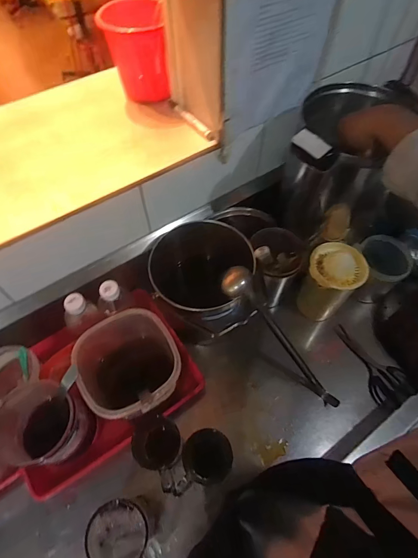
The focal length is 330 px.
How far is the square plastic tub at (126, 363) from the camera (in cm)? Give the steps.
Endpoints: (76, 386), (175, 341)
Actual size ≈ 19.7 cm
Size in the image = √((175 − 76)² + (386 − 341)²) = 109 px
Depth = focal length × actual size / size in the image = 330 × 19.7 / 109 = 59.6 cm
